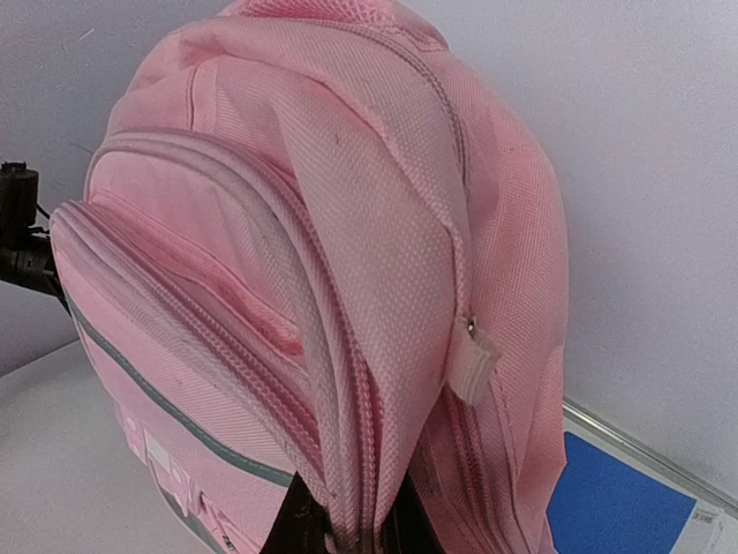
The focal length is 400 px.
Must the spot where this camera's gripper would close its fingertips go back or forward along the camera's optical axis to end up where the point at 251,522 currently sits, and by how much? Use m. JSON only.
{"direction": "forward", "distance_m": 0.035}

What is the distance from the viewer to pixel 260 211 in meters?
0.079

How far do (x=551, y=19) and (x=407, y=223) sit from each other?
1.438 ft

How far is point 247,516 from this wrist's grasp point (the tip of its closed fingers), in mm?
71

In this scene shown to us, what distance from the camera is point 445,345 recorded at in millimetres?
73

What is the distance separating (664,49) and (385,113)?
1.335 feet

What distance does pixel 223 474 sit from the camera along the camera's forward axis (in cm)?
12.4

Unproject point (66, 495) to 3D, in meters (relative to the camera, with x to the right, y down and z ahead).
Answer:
(-0.341, 0.253, 0.325)

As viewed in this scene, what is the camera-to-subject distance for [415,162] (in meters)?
0.070

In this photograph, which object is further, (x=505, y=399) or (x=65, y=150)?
(x=65, y=150)

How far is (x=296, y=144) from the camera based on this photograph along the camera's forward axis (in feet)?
0.235

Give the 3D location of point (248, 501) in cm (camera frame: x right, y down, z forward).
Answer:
(-3.9, 7.8, 12.0)

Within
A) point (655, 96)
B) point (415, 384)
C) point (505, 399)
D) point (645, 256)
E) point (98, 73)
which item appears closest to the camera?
point (415, 384)

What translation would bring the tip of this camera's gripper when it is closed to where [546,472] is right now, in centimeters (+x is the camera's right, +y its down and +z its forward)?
(5.7, 1.1, 1.3)

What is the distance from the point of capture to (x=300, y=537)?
2.38 inches

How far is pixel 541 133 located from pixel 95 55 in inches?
23.34

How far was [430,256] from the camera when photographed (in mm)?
69

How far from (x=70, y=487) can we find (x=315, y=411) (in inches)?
18.89

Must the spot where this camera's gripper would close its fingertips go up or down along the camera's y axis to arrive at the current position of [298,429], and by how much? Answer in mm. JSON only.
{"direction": "up", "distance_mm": 22}

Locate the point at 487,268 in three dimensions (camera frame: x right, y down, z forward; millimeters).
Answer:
(30, -2, 91)

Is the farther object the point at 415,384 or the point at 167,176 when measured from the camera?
the point at 167,176

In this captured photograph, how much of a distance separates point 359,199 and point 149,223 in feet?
0.303

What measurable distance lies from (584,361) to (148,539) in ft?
1.851

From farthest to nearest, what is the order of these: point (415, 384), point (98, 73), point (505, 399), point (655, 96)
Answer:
1. point (98, 73)
2. point (655, 96)
3. point (505, 399)
4. point (415, 384)

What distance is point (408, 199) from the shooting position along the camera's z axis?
0.227ft

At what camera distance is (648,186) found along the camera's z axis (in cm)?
33.8

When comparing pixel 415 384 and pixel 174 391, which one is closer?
pixel 415 384
